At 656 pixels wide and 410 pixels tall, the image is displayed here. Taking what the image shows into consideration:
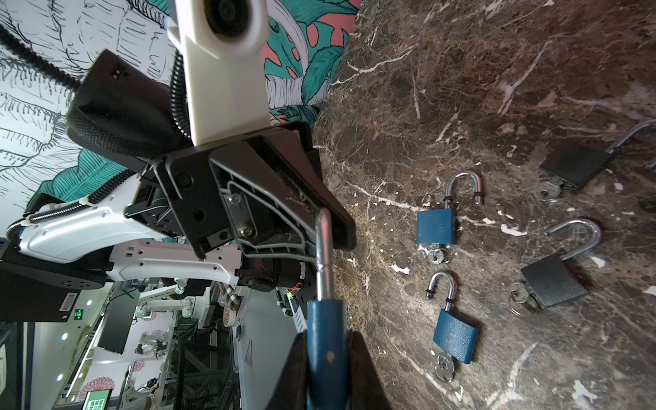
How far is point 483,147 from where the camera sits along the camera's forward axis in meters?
0.257

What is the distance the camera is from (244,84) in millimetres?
129

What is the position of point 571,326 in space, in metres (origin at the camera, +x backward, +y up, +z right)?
(-0.176, -0.082, 0.189)

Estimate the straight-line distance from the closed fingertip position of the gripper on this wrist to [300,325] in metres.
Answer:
0.436

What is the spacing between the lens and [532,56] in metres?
0.236

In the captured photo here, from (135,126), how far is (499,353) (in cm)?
34.5

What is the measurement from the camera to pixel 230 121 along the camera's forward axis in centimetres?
13.6

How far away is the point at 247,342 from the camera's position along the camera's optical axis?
73.0cm

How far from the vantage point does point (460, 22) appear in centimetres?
31.8

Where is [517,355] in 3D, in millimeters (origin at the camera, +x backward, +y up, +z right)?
(-198, -116, 167)

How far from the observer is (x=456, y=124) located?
29.1 centimetres

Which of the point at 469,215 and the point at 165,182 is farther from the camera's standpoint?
the point at 469,215

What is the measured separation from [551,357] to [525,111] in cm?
21.0

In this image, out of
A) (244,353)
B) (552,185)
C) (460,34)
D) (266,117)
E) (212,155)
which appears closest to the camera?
(212,155)

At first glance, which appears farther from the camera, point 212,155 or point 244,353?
point 244,353

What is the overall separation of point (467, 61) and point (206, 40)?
326mm

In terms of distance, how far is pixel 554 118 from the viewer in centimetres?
21.1

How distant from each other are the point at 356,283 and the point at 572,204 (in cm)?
27.3

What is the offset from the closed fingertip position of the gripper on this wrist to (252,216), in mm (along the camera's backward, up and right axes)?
(-40, 48, -42)

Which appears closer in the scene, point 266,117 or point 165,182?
point 165,182

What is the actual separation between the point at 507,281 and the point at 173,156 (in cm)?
28.2

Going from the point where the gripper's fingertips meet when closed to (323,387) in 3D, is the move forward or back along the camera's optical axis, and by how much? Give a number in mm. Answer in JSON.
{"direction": "back", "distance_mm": 30}

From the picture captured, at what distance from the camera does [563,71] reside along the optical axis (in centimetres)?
21.2

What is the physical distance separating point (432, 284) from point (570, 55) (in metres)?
0.242

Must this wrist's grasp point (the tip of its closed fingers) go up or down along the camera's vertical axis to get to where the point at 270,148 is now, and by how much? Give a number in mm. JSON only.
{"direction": "up", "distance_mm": 84}

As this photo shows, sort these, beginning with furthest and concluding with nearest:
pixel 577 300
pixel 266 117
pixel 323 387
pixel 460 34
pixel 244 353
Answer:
pixel 244 353 > pixel 460 34 > pixel 577 300 > pixel 266 117 > pixel 323 387

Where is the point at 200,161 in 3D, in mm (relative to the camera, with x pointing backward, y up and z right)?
(-122, 26, -66)
